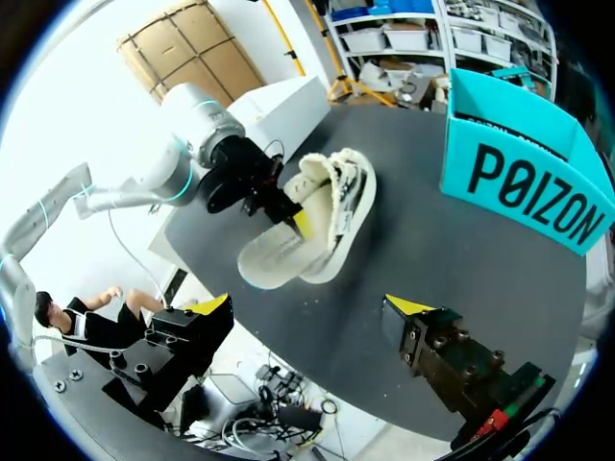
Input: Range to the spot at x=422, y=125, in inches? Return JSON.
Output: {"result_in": 16.4}
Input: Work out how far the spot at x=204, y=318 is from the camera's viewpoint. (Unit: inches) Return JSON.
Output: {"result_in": 3.0}
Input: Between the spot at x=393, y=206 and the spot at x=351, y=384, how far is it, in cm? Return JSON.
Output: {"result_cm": 29.4}
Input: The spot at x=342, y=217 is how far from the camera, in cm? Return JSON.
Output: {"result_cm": 28.2}
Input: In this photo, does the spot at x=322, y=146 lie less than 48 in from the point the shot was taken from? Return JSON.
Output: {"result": true}
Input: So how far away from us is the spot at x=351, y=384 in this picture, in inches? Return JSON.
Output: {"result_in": 8.3}
